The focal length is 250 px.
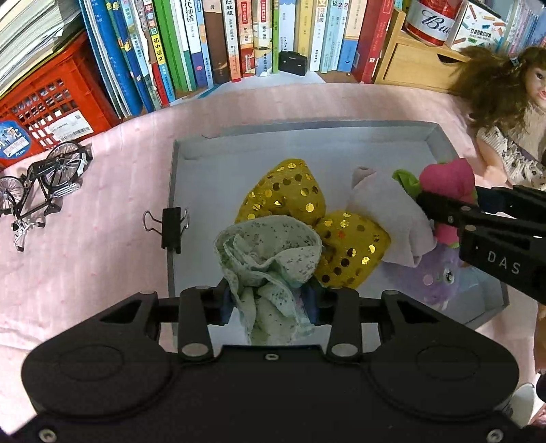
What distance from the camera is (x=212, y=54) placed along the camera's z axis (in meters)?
0.272

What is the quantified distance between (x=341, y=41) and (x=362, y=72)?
0.056 meters

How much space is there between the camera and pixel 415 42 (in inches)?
10.01

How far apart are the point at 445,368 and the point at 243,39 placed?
14.05 inches

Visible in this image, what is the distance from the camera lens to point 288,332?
125 millimetres

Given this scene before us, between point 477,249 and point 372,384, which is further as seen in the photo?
point 477,249

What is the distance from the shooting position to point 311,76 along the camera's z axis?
1.089ft

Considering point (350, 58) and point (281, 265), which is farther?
point (350, 58)

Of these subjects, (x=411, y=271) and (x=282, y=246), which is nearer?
(x=282, y=246)

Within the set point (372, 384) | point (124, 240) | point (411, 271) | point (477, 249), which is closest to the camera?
point (372, 384)

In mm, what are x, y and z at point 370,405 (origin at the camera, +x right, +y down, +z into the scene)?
(21, 40, 39)

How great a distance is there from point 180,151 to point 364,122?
19.1 cm

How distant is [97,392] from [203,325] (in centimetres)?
4.0

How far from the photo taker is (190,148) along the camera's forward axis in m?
0.235

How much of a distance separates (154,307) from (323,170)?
20.3 centimetres

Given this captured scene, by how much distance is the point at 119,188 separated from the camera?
0.239 m

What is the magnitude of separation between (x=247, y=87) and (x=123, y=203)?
218 mm

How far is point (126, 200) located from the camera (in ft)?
0.767

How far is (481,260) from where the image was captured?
0.101m

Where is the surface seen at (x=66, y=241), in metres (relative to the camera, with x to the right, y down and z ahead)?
(-0.226, 0.029, 0.212)

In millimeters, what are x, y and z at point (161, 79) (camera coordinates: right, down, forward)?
(-139, -170, 266)

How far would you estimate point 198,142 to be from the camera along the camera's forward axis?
0.767 ft

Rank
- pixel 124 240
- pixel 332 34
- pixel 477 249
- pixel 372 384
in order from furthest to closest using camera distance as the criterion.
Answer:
pixel 332 34, pixel 124 240, pixel 477 249, pixel 372 384
